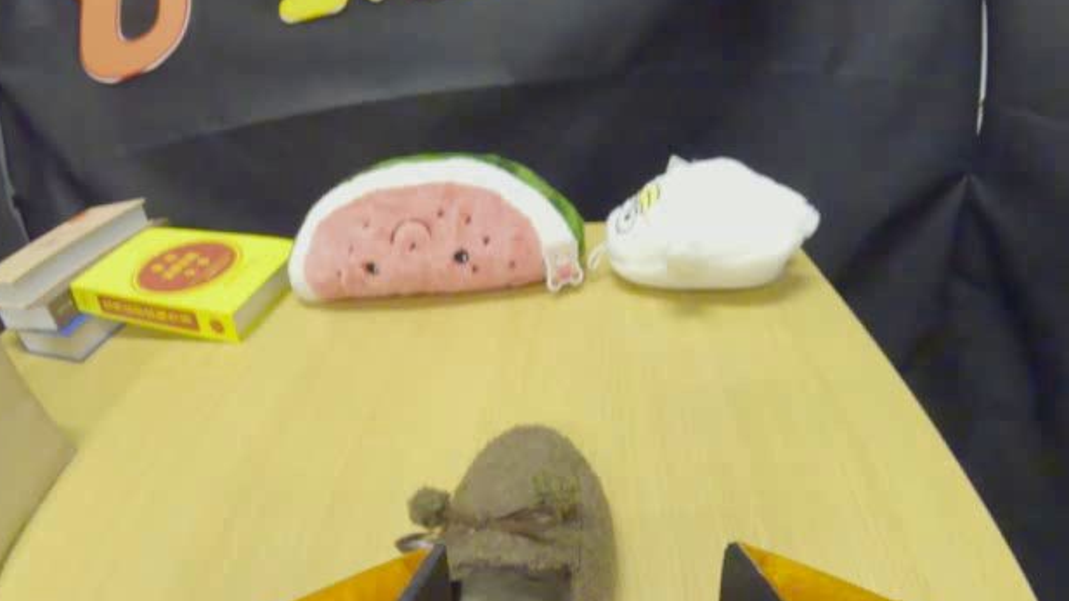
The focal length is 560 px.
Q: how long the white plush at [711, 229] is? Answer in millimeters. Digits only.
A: 200
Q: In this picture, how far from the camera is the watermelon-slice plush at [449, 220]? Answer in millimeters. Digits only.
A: 505
